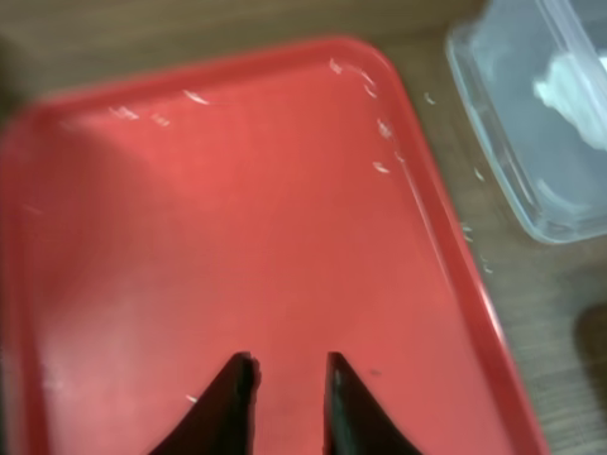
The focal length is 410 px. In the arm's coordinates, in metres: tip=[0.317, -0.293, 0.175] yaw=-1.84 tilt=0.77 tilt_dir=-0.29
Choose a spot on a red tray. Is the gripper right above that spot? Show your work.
Red tray: pixel (224, 220)
Spot straight below the gripper: (281, 364)
Gap right in the picture ≈ -0.042 m
Gap up in the picture ≈ 0.096 m
Picture right, in the arm's axes = (cos(yaw), sin(yaw)) = (cos(-1.84), sin(-1.84)) = (-0.266, -0.964)
Picture up, in the arm's axes = (-sin(yaw), cos(yaw)) = (0.964, -0.266)
Move = gap right × picture right + gap up × picture up = -0.042 × (-0.266, -0.964) + 0.096 × (0.964, -0.266) = (0.104, 0.015) m
Target = tip + move = (0.317, -0.293) + (0.104, 0.015) = (0.421, -0.278) m
Length of the move = √(0.104² + 0.015²) = 0.105 m
Lined up (within 0.02 m)? 0.105 ≥ 0.02, so no
